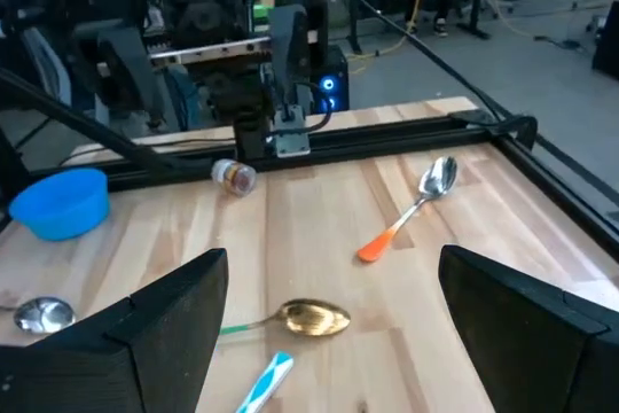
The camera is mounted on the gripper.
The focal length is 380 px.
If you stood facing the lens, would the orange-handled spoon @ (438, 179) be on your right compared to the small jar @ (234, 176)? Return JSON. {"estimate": "no"}
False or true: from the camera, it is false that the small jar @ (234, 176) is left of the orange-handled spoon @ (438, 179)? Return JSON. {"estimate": "false"}
